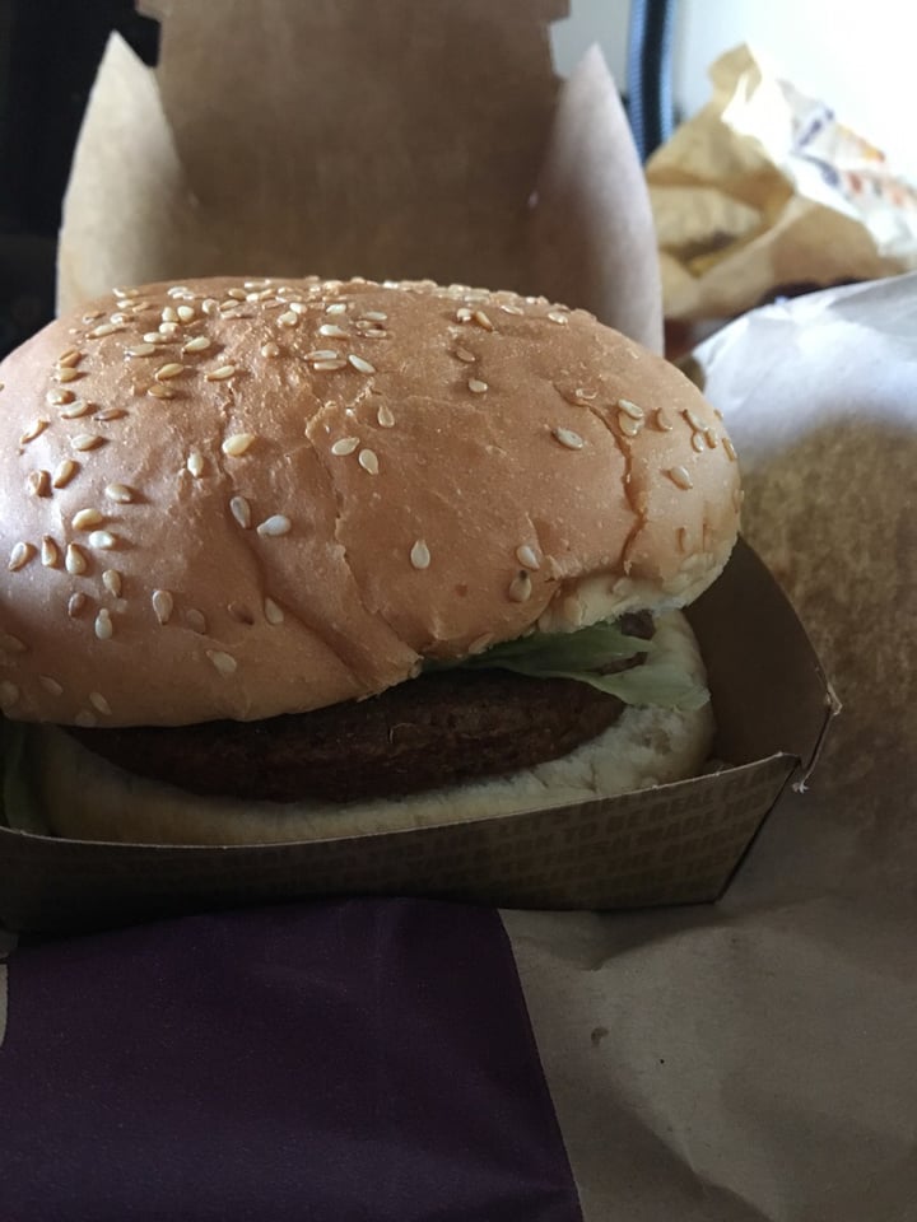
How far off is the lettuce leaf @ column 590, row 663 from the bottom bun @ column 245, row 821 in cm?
roughly 5.6cm
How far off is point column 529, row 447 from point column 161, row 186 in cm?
roughly 13.1cm
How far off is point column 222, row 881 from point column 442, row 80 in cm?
roughly 17.7cm
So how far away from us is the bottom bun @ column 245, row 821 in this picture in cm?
roughly 23.7cm
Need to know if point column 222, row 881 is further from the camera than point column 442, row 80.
no
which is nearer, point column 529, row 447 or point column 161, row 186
point column 529, row 447
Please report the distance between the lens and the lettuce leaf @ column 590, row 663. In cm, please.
roughly 24.3cm
